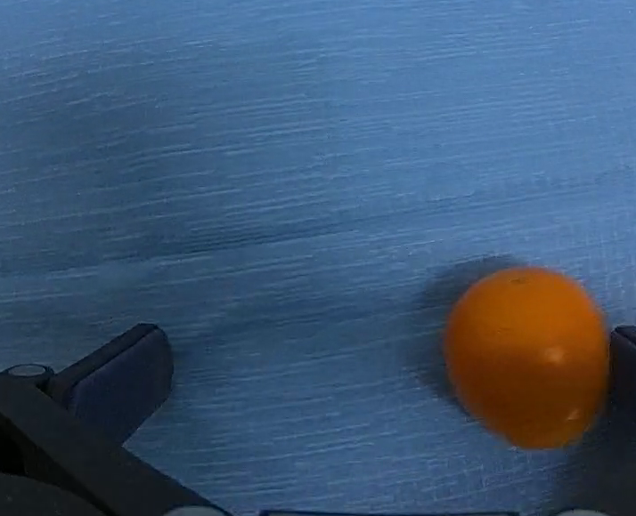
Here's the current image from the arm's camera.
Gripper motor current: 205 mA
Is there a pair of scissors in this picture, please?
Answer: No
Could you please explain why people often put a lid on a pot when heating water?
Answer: A lid keeps heat and steam in, so the water heats up faster and uses less energy.
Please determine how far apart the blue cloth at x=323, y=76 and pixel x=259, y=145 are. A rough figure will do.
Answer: 1 in
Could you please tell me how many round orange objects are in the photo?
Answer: One
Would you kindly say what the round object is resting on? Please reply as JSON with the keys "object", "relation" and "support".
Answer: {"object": "round orange object", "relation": "on", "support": "blue surface"}
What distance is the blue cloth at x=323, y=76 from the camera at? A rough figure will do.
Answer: 6 in
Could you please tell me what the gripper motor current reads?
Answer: 205 mA
